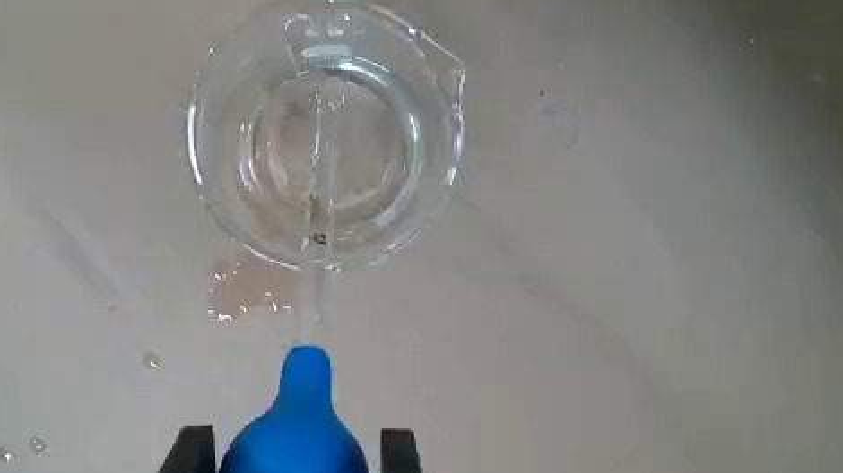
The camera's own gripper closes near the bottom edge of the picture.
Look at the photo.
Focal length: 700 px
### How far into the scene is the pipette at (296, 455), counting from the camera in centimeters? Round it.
15

